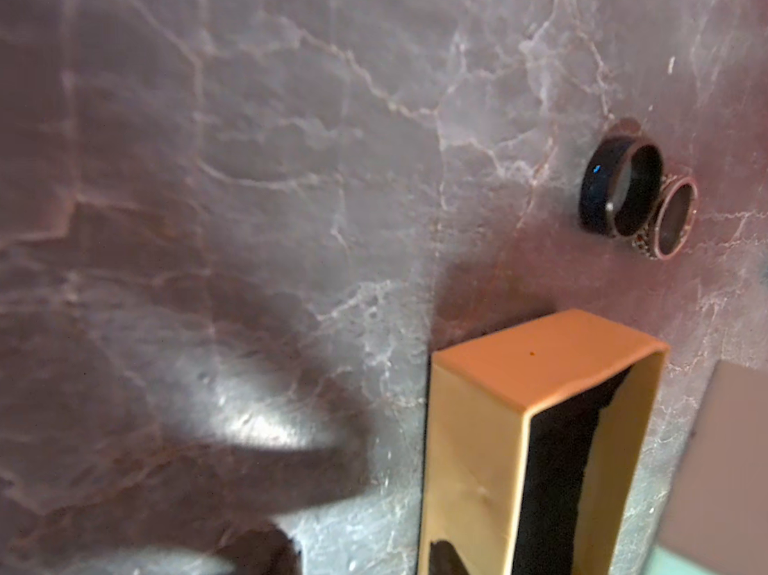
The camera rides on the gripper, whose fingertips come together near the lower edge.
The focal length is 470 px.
How far forward, along the gripper's axis, is the tan box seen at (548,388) from the tips of the jaws (m)?
Answer: 0.008 m
Please report the up or down distance, in the wrist camera image, between the gripper's pointing line and the tan box. Use m.
Answer: 0.036 m up
How big is the sideways gap from the hand to the tan box, and which way (m)?
Answer: 0.034 m right
